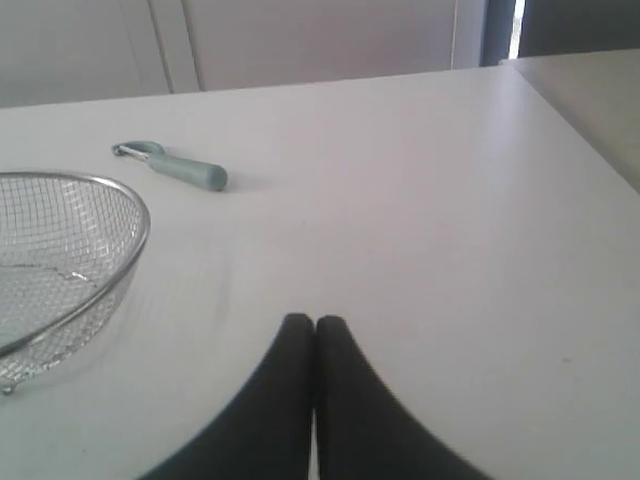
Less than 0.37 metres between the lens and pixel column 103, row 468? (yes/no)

Yes

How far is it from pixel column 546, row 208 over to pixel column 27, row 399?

0.392 metres

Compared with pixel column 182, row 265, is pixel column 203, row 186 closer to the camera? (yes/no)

No

